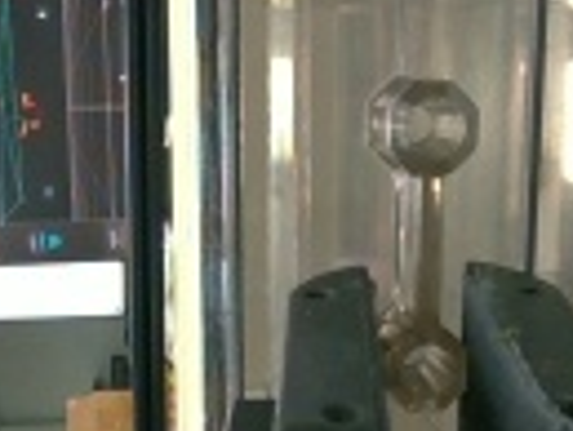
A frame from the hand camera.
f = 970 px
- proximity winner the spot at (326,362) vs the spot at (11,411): The spot at (326,362).
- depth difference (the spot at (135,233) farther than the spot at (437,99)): 89.2 centimeters.
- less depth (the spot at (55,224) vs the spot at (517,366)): The spot at (517,366).
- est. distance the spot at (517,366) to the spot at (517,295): 1.6 centimeters.
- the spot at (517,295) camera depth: 10.0 centimeters.
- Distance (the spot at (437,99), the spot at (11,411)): 402.5 centimeters.
